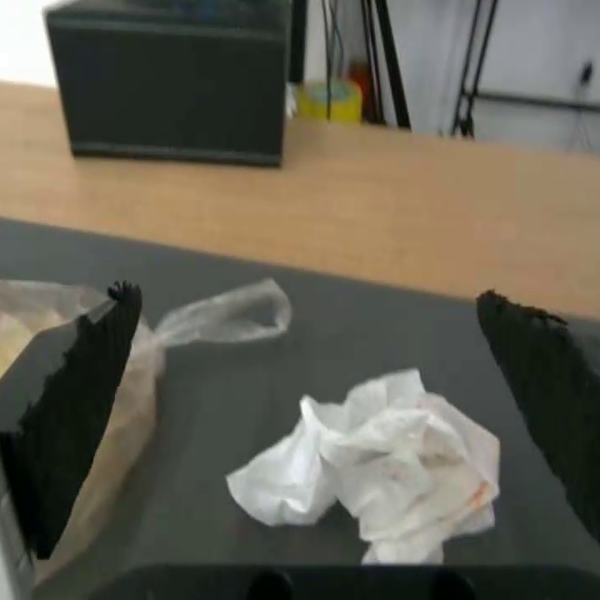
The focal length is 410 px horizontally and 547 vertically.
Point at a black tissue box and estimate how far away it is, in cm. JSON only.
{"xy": [171, 77], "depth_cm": 33.7}
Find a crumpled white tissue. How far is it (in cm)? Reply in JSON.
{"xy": [383, 462], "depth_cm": 14.2}
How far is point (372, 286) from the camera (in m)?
0.275
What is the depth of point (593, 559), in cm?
16.6
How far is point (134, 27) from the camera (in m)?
0.319
